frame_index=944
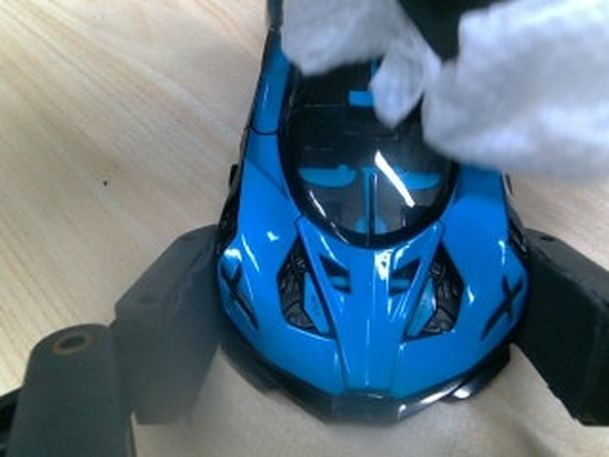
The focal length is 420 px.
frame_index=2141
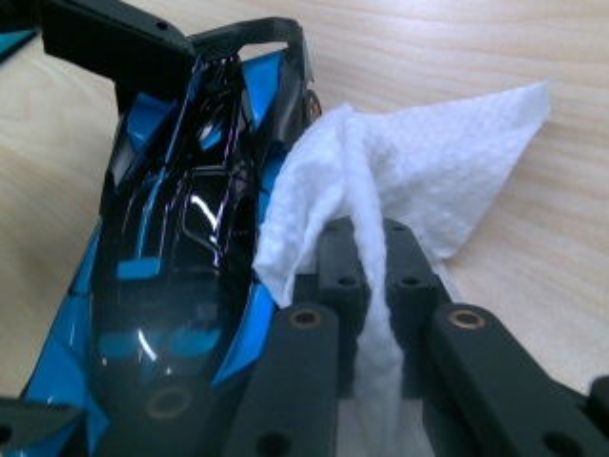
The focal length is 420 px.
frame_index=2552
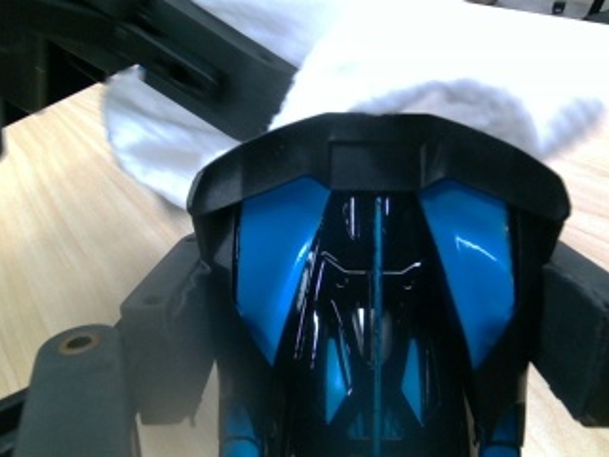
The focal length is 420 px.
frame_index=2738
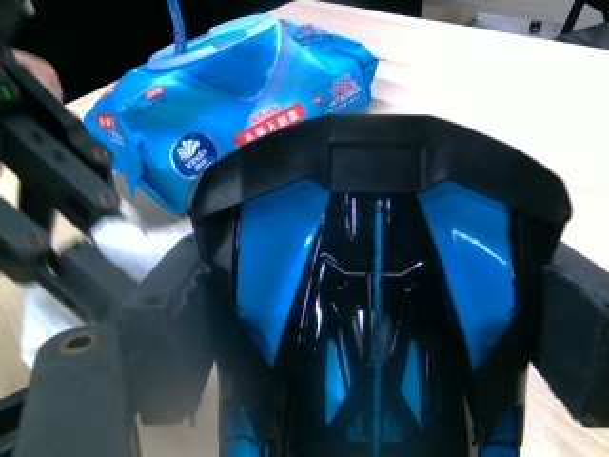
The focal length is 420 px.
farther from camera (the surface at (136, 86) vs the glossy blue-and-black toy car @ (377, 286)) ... surface at (136, 86)
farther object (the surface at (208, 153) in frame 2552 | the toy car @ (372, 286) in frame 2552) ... surface at (208, 153) in frame 2552
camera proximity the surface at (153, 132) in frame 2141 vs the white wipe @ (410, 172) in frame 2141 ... white wipe @ (410, 172) in frame 2141
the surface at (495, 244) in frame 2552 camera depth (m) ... 0.071
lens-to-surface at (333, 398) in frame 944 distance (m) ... 0.073
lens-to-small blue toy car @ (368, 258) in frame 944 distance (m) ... 0.078
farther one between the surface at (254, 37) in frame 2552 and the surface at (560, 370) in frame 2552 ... surface at (254, 37) in frame 2552
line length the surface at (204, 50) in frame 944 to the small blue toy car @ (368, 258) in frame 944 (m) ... 0.120
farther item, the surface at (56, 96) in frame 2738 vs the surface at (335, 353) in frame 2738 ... surface at (56, 96) in frame 2738
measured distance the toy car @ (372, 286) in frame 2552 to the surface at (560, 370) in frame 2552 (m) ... 0.037
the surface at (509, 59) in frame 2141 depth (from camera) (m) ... 0.136
